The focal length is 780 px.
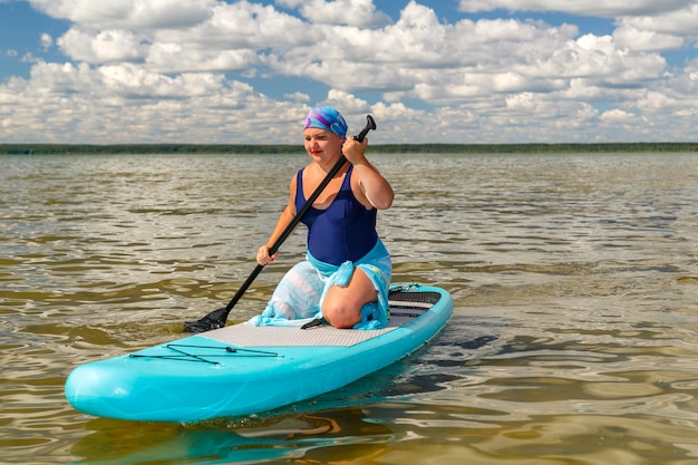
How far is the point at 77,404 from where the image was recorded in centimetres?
460

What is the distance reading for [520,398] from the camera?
17.3 feet

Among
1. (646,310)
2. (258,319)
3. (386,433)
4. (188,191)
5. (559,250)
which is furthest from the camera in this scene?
(188,191)

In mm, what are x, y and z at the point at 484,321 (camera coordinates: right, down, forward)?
(1349, 888, 7750)

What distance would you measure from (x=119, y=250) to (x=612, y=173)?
136 feet

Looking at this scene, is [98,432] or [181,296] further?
[181,296]

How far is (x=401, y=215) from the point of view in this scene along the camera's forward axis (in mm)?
19172

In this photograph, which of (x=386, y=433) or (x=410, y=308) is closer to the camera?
(x=386, y=433)

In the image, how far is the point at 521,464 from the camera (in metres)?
4.12

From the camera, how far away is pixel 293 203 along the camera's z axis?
6695 mm

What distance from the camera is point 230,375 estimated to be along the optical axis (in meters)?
4.77

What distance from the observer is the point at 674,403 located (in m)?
5.11

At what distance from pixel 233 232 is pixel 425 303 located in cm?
895

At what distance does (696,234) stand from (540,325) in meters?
8.44

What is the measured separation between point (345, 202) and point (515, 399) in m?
2.05

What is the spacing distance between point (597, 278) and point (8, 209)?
16518 millimetres

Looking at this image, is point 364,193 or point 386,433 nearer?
point 386,433

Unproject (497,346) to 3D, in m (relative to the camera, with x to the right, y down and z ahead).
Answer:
(1.29, 0.98, 6.73)

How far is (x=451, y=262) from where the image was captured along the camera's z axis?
1160cm

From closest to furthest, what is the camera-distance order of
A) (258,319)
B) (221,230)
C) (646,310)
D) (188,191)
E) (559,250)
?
(258,319)
(646,310)
(559,250)
(221,230)
(188,191)

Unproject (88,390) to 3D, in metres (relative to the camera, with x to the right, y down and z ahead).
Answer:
(-1.52, 0.93, 4.56)

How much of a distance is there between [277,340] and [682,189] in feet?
89.8

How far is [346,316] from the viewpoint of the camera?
6.06 metres
